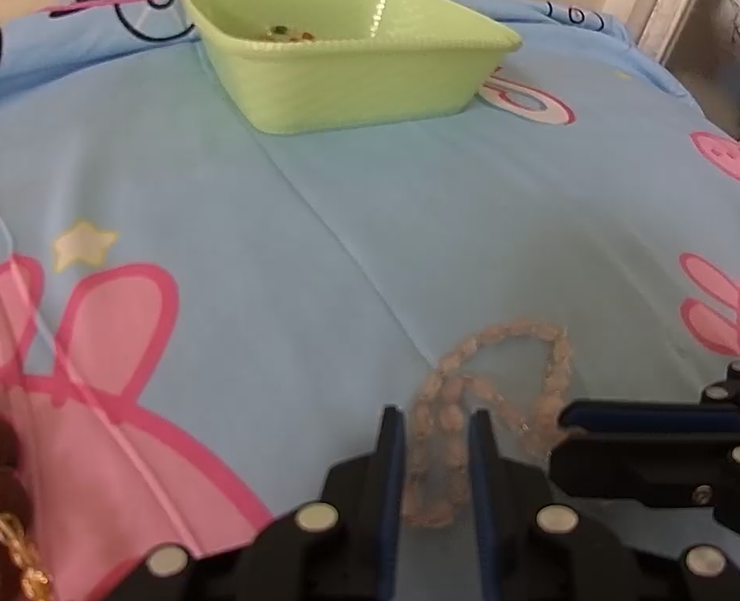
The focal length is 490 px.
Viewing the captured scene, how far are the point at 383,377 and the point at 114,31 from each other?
297mm

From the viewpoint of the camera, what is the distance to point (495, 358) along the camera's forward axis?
156mm

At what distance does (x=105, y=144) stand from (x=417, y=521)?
216 millimetres

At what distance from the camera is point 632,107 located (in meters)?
0.35

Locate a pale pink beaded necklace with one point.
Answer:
(490,337)

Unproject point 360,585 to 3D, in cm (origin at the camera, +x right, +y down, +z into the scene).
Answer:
(-0.3, 4.5, 6.9)

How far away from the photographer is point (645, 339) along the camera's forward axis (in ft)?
0.56

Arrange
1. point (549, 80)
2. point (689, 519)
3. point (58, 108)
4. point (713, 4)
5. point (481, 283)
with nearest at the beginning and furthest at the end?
1. point (689, 519)
2. point (481, 283)
3. point (58, 108)
4. point (549, 80)
5. point (713, 4)

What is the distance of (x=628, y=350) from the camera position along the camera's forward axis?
0.17 metres

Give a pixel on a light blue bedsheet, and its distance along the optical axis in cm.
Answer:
(237, 254), 17.2 cm

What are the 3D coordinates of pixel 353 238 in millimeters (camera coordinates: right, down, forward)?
(-6, -23, 185)

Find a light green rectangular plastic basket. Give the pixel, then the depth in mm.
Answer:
(346,80), 212 mm

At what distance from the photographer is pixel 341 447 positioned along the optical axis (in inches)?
5.08

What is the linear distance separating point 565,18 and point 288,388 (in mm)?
513

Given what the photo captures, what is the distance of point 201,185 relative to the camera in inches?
7.68

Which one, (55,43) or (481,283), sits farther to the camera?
(55,43)

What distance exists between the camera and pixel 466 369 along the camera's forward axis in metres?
0.15

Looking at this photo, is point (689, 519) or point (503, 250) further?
point (503, 250)

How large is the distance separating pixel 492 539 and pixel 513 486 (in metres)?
0.02

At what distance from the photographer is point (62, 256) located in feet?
0.52
